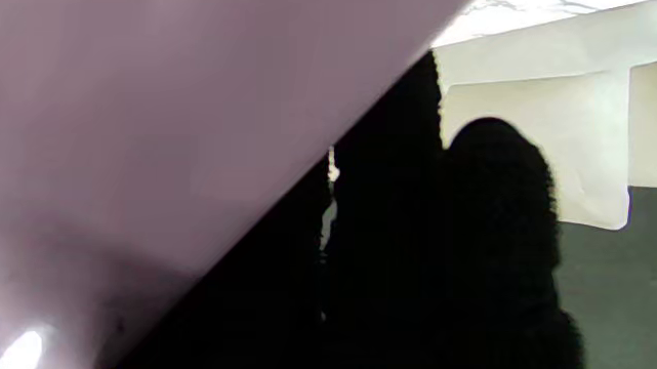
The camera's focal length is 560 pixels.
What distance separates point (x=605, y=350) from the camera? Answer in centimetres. roughly 56.3 centimetres
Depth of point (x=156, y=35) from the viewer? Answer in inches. roughly 2.7 inches
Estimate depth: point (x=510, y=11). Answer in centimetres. roughly 45.8 centimetres
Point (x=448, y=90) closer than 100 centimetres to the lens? yes
